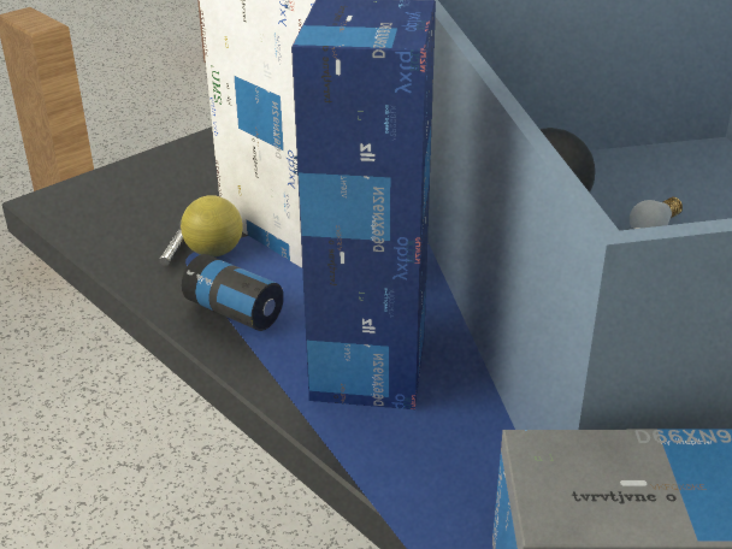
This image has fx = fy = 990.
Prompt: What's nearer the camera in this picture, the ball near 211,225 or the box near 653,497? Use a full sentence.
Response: Of the ball near 211,225 and the box near 653,497, the one in front from the camera's view is the box.

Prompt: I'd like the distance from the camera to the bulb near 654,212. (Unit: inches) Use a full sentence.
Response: Looking through the camera, the bulb near 654,212 is about 28 inches away.

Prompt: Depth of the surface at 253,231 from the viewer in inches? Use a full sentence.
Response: The range from the camera to the surface at 253,231 is 29 inches.

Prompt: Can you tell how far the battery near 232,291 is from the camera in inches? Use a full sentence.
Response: The z-distance from the camera to the battery near 232,291 is 25 inches.

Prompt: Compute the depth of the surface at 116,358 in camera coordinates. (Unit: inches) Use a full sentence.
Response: The surface at 116,358 lies at roughly 72 inches from the camera.

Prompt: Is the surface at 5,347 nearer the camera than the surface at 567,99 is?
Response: No.

